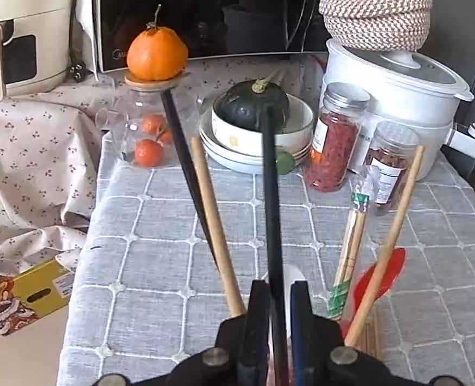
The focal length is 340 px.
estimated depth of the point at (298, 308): 3.8 in
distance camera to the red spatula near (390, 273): 7.0 in
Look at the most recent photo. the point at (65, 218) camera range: 21.9 in
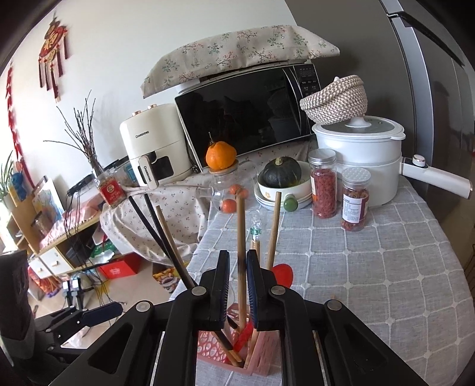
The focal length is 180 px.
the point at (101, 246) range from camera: 27.8 in
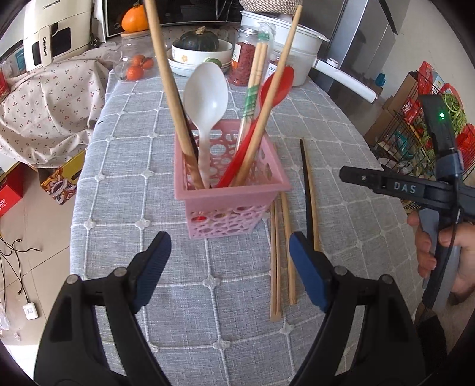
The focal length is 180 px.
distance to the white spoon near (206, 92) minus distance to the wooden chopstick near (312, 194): -4.4 in
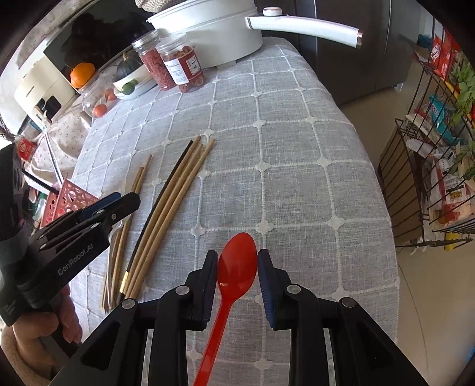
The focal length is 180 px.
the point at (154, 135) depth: 10.6 in
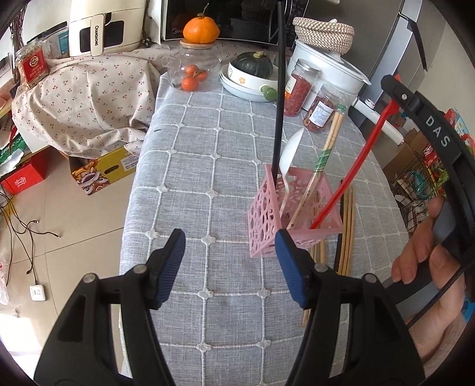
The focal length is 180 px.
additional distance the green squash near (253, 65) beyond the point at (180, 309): 7.4 in
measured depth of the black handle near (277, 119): 5.2 in
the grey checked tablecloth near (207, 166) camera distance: 11.2 in
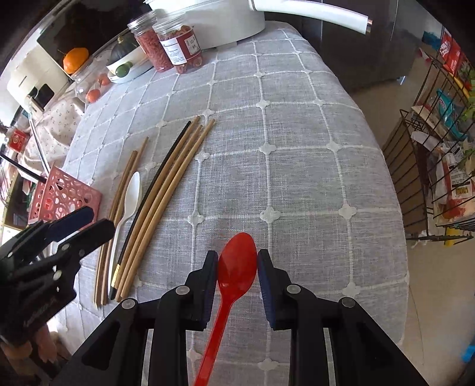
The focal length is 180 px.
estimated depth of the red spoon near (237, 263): 4.2 in
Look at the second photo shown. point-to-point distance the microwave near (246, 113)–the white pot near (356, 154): 13.1 in
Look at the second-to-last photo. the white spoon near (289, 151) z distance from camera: 6.2 in
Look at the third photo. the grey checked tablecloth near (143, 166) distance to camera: 8.9 in
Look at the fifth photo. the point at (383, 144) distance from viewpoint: 41.0 in
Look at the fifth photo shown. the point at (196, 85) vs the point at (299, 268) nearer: The point at (299, 268)
